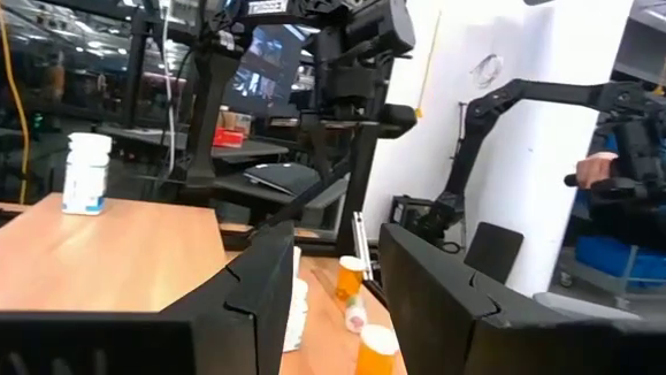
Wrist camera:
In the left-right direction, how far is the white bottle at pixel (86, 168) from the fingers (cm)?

left by 22.9 centimetres

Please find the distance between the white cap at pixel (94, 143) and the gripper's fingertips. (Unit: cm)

35.1 centimetres

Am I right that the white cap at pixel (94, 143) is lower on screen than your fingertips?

no

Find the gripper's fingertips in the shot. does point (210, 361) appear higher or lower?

lower

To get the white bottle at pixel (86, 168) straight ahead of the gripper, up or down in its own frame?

down

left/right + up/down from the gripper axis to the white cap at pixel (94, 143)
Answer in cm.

left by 22.2 centimetres and down by 4.6 centimetres

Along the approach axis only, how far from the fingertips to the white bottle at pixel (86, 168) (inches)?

10.1 inches

